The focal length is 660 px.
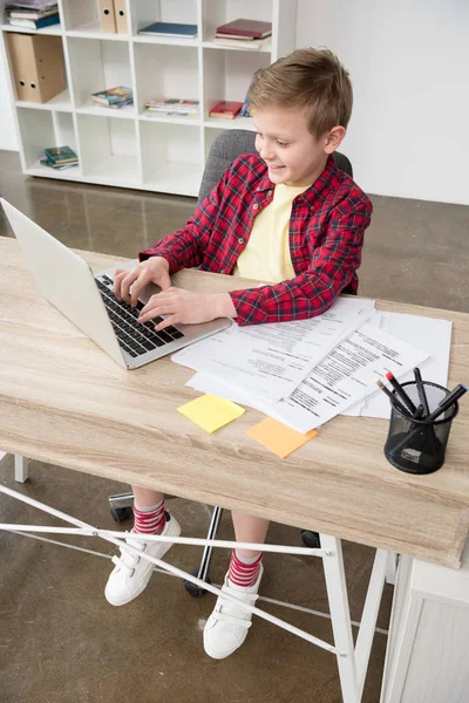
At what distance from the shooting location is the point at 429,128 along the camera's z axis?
352 centimetres

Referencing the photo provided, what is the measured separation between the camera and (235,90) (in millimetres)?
3686

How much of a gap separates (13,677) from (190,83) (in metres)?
3.22

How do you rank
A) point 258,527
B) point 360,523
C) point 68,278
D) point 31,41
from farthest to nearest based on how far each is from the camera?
1. point 31,41
2. point 258,527
3. point 68,278
4. point 360,523

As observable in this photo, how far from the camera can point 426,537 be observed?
2.81 feet

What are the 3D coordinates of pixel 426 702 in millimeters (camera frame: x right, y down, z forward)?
(321, 588, 1100)

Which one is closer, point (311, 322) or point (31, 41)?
point (311, 322)

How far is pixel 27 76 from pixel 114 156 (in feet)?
2.28

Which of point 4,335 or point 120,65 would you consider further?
point 120,65

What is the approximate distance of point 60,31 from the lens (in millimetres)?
3453

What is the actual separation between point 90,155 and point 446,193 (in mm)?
2114

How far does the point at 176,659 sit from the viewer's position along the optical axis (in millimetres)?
1521

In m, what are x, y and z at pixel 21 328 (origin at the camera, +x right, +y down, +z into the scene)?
(-0.40, -0.04, 1.25)

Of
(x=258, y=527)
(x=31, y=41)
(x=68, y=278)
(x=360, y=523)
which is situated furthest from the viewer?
(x=31, y=41)

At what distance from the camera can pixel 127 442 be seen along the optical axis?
1.00 meters

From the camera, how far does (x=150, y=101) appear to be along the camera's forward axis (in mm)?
3674

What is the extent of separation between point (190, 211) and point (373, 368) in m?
2.73

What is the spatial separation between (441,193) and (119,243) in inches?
72.2

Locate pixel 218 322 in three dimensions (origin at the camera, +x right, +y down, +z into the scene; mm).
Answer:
(-31, -55, 1265)

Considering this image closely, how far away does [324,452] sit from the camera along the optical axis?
968 mm

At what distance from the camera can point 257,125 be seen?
4.36 ft

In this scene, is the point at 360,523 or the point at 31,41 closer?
the point at 360,523

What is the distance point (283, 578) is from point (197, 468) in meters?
0.87
